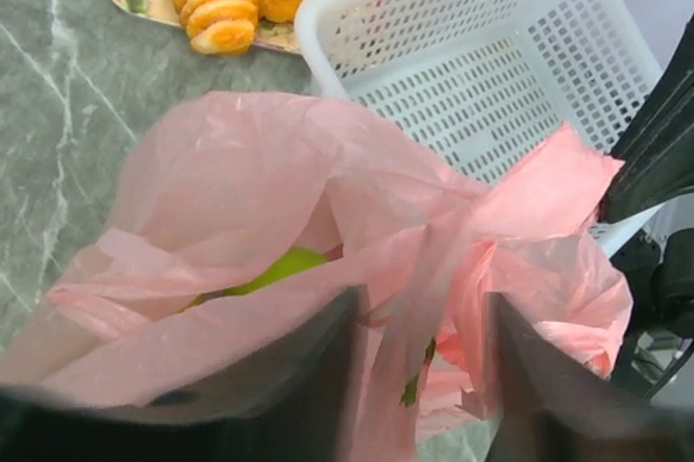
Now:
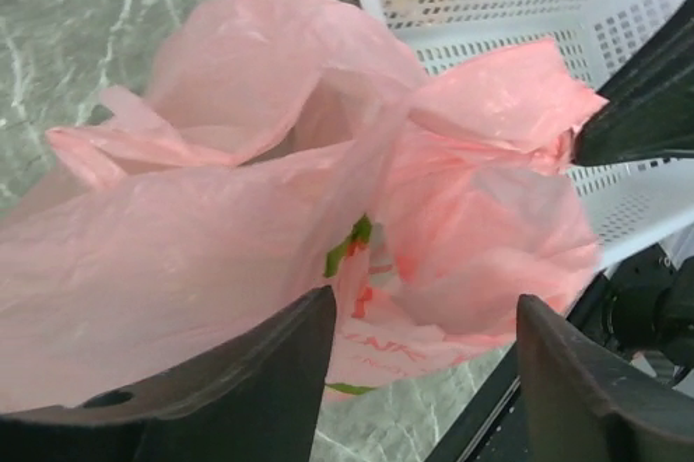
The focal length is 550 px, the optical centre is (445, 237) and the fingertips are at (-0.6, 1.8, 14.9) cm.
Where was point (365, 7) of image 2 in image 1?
[312, 67]
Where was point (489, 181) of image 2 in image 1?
[521, 252]
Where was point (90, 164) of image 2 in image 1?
[98, 314]
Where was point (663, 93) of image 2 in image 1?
[676, 145]
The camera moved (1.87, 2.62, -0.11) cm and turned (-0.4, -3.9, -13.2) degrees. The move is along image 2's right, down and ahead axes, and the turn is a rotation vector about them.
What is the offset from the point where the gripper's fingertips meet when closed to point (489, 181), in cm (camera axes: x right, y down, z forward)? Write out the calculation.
Match in image 1: (521, 252)
Lens distortion: small
Corrected for the turn = (521, 252) rotated by (0.4, 3.9, 13.2) degrees = (554, 270)
Shift in y = 270 - 181 = 89 px
Pixels from centre = 270 - 237 = 33 px
Depth = (focal length * move down - pixels from centre * move ahead) / shift = (550 * 2.62 - 33 * (-0.11)) / 89 = (1441 - (-3.63)) / 89 = 1444.63 / 89 = 16.2 cm
Right of the camera = (x - centre x) * depth / focal length = (489 - 445) * 16.2 / 550 = 1.3 cm
Down from the camera = (y - centre y) * depth / focal length = (181 - 237) * 16.2 / 550 = -1.6 cm
Offset = (right, down, depth) - fingertips = (1.3, -1.6, 16.2) - (-0.6, 1.8, 14.9) = (1.9, -3.4, 1.3) cm
Would the fingertips close on that exact spot? no
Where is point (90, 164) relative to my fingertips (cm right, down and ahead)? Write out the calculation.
Match in image 1: (98, 314)
Lens distortion: small
Corrected for the turn = (98, 314) rotated by (0.4, 3.9, 13.2) degrees = (141, 233)
Shift in y = 233 - 164 = 69 px
Pixels from centre = 233 - 237 = -4 px
Depth = (focal length * move down - pixels from centre * move ahead) / shift = (550 * 2.62 - (-4) * (-0.11)) / 69 = (1441 - 0.44) / 69 = 1440.56 / 69 = 20.9 cm
Right of the camera ~ -13.7 cm
Down from the camera ~ -2.8 cm
Offset = (right, down, depth) - fingertips = (-13.7, -2.8, 20.9) - (-0.6, 1.8, 14.9) = (-13.1, -4.6, 6.0) cm
Would the fingertips close on that exact spot? no
